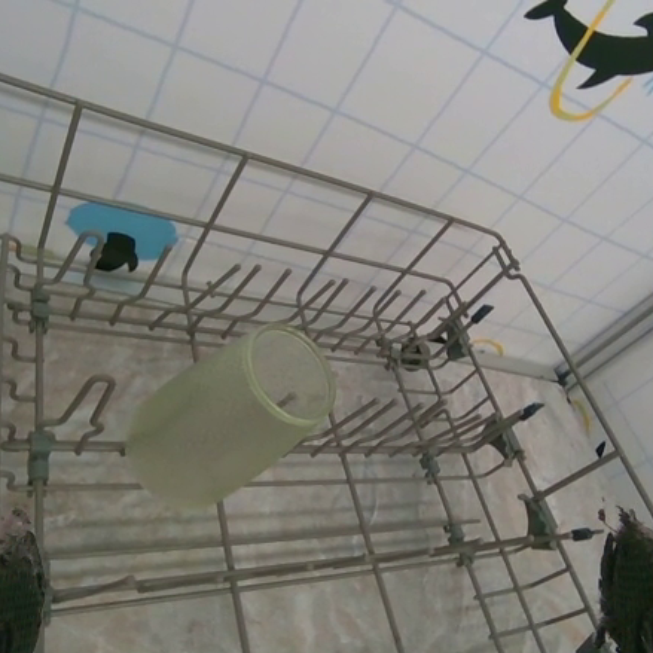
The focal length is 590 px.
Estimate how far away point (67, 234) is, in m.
0.481
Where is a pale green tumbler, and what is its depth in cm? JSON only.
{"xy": [231, 415], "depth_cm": 28.9}
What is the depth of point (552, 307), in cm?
71.5
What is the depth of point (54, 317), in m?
0.437
